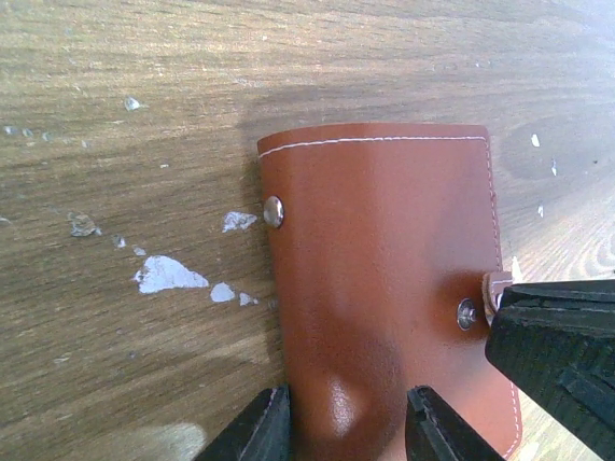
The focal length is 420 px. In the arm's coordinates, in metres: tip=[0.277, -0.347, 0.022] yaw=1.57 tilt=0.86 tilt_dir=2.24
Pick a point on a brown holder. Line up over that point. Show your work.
Brown holder: pixel (377, 237)
Going straight down, the gripper lands at: (346, 414)
Gap right in the picture ≈ 0.003 m
Gap up in the picture ≈ 0.040 m
Picture right, in the arm's axes = (cos(yaw), sin(yaw)) = (cos(1.57), sin(1.57)) = (0.001, 1.000)
Picture up, in the arm's axes = (-sin(yaw), cos(yaw)) = (-1.000, 0.001)
Move = gap right × picture right + gap up × picture up = 0.003 × (0.001, 1.000) + 0.040 × (-1.000, 0.001) = (-0.040, 0.003) m
Target = tip + move = (0.277, -0.347) + (-0.040, 0.003) = (0.237, -0.344) m
Length of the move = √((-0.040)² + 0.003²) = 0.040 m
Lined up to begin with (within 0.02 m)? 0.040 ≥ 0.02, so no
